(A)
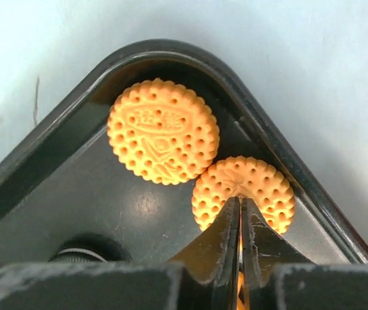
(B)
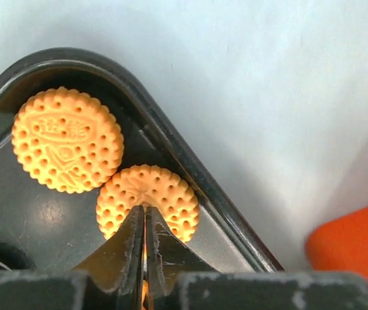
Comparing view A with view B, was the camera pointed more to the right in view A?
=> no
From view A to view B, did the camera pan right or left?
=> right
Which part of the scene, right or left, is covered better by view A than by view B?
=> left
